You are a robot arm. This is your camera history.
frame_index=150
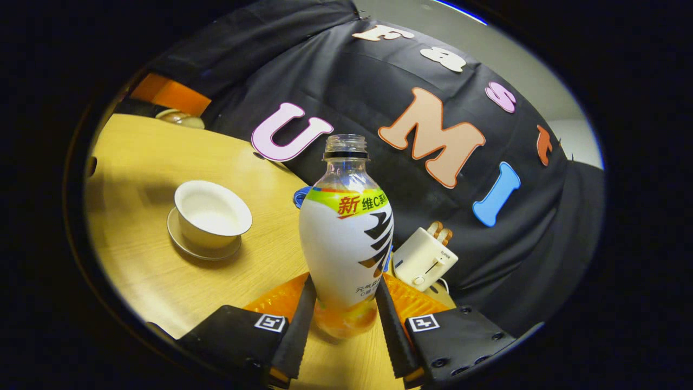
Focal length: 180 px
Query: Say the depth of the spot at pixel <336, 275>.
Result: Roughly 89 mm
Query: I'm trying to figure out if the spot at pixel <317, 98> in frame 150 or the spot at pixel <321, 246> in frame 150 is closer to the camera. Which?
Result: The spot at pixel <321, 246> in frame 150
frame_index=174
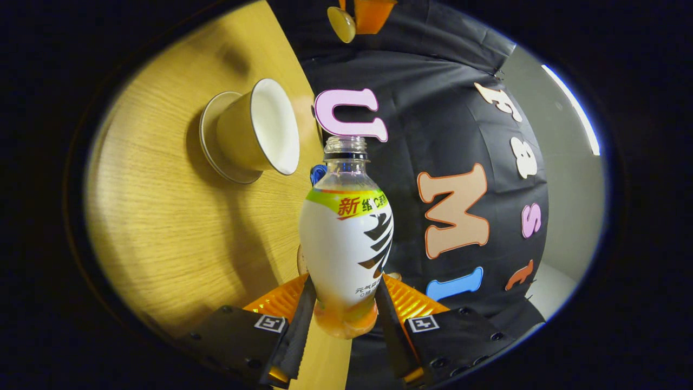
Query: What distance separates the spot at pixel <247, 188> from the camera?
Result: Roughly 174 mm
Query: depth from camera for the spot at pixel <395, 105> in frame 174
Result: Roughly 638 mm
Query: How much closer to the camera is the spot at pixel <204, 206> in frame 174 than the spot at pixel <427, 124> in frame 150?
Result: 471 mm
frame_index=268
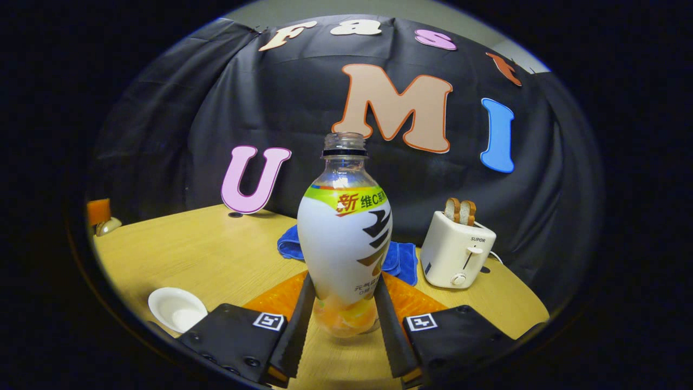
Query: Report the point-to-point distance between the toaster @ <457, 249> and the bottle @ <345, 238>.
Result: Roughly 322 mm
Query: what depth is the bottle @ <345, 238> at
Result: Roughly 82 mm
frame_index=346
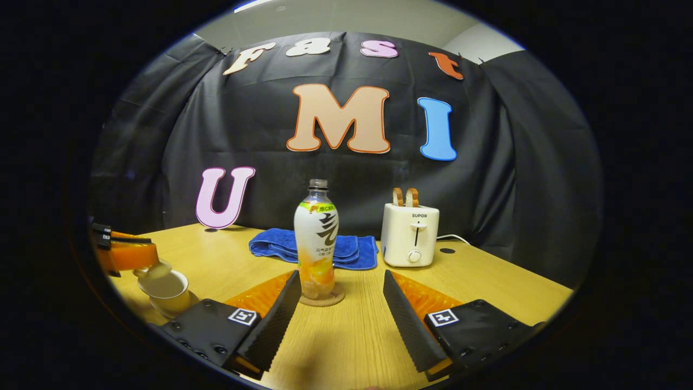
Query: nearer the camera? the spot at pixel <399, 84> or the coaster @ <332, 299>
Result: The coaster @ <332, 299>
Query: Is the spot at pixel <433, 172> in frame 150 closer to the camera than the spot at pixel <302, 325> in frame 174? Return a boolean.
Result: False
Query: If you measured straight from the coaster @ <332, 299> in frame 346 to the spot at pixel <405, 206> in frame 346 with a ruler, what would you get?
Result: Roughly 359 mm
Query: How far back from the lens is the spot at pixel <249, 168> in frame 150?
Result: Roughly 508 mm
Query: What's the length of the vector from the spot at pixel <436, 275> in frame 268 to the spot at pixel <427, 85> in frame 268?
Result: Roughly 652 mm
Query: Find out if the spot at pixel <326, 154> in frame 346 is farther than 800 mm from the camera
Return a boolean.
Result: False
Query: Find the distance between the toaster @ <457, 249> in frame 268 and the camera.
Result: Roughly 289 mm
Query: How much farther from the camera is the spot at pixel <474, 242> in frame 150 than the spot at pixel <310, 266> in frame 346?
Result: 346 mm
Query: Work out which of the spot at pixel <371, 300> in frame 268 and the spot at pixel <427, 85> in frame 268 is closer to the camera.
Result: The spot at pixel <371, 300> in frame 268
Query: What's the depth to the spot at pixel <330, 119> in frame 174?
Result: Roughly 633 mm
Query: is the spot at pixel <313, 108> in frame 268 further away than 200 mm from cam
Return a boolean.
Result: True
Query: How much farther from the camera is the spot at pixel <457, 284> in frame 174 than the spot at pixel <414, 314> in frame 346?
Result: 499 mm
